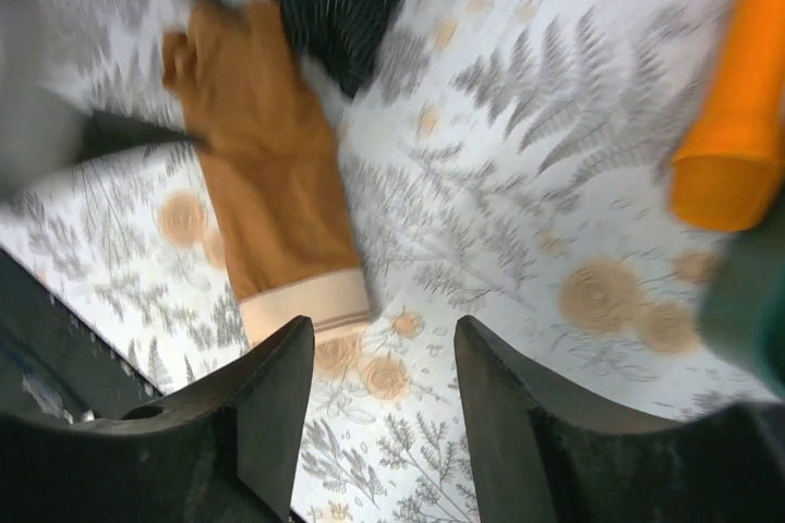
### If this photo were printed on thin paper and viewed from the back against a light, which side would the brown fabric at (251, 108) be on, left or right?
Right

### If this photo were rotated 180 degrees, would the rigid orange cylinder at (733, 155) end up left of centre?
Yes

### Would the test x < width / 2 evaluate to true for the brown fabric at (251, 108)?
Yes

